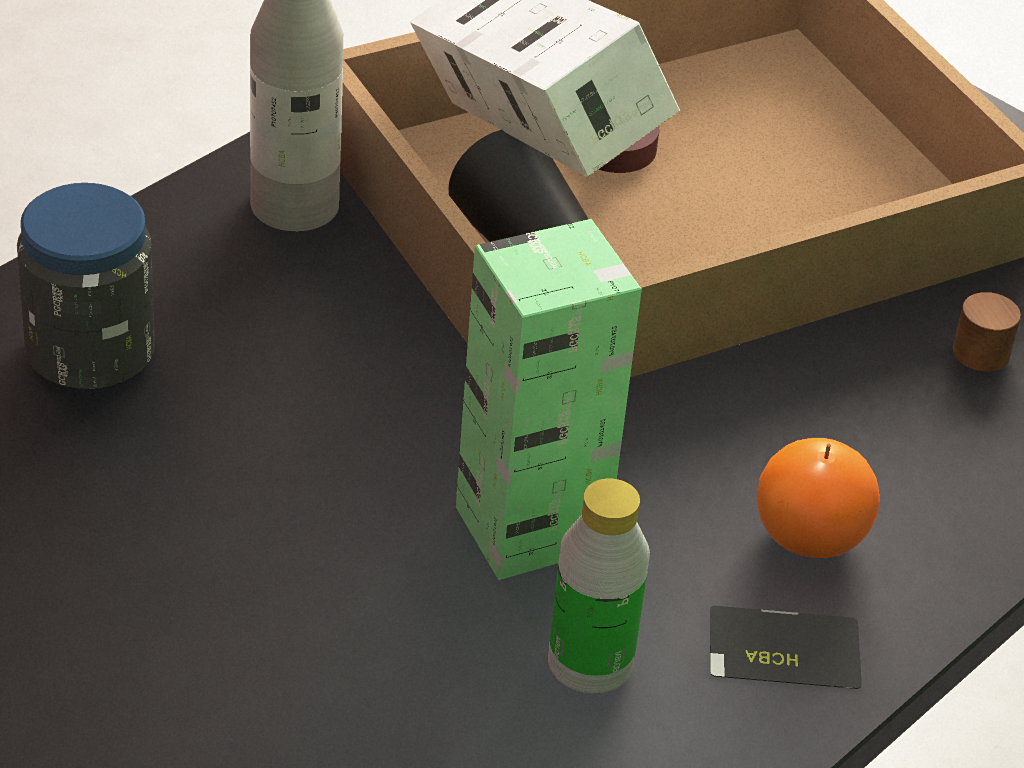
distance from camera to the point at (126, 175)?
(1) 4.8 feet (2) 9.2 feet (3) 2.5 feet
(2) 9.2 feet
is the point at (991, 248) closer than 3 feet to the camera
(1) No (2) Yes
(1) No
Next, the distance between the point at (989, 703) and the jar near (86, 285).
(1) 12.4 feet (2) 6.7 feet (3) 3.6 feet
(3) 3.6 feet
